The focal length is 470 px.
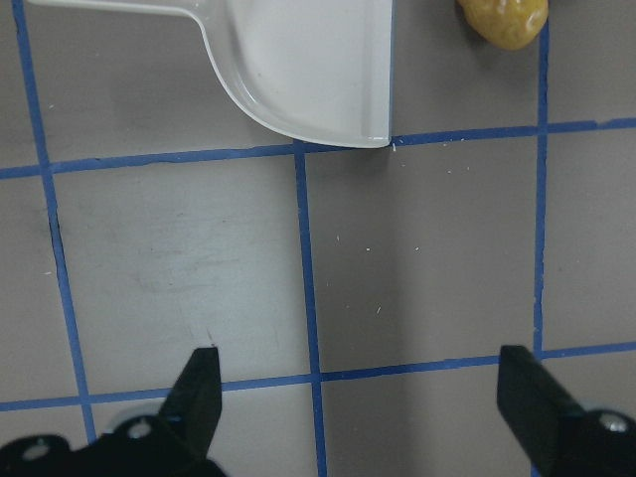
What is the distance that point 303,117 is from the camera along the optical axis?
1.443 feet

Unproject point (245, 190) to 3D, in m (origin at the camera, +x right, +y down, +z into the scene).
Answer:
(-0.078, -0.045, 0.451)

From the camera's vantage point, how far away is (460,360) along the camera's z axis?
498mm

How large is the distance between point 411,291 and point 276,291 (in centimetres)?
13.9

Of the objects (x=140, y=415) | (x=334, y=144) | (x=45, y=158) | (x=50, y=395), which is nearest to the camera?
(x=140, y=415)

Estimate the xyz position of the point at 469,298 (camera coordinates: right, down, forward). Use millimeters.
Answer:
(150, 64, 485)

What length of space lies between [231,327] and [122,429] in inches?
15.27

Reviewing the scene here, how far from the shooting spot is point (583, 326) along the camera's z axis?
1.639 ft

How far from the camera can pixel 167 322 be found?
1.547 ft

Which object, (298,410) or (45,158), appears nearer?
(45,158)

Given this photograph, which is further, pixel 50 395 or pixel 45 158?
pixel 50 395

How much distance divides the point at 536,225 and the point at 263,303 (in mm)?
289

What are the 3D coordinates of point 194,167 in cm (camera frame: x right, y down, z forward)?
(-12.6, -6.7, 44.5)

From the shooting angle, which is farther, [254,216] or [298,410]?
[298,410]

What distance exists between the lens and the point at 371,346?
489 millimetres

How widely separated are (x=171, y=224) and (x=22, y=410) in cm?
25.5

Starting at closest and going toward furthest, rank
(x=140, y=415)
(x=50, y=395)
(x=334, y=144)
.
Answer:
(x=140, y=415) → (x=334, y=144) → (x=50, y=395)

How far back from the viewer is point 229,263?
46.4 centimetres

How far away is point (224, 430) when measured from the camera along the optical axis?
49.8cm

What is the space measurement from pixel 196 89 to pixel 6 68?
0.559 feet

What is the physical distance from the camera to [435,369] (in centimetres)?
49.8

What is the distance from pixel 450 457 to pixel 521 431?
1.471 feet

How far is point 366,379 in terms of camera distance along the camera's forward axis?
49.6 centimetres
